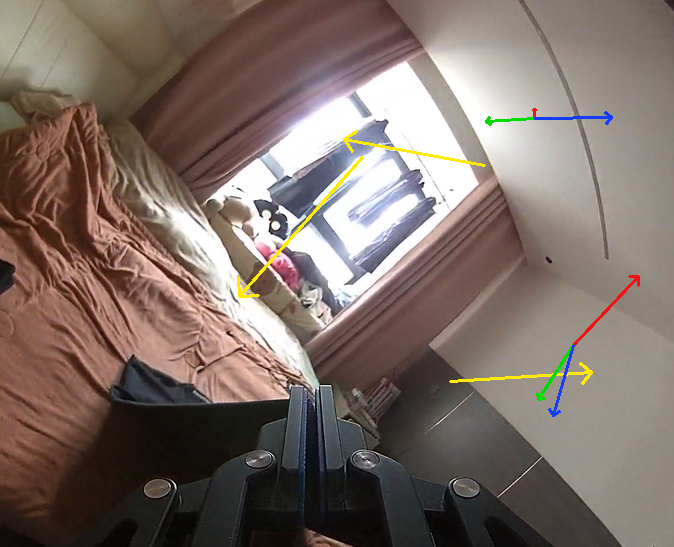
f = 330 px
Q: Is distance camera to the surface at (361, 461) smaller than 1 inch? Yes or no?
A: no
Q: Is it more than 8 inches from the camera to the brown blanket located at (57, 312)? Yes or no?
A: yes
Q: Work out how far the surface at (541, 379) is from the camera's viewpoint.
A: The camera is 67.5 inches from the surface at (541, 379).
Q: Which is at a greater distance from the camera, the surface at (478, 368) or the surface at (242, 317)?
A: The farther one is the surface at (478, 368).
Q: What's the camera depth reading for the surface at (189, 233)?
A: Approximately 49.1 inches.
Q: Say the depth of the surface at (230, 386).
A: It's roughly 33.3 inches from the lens.
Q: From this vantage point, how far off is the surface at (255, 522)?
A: About 2.2 inches.
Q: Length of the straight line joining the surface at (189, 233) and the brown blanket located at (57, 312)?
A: My estimate is 33.8 inches.
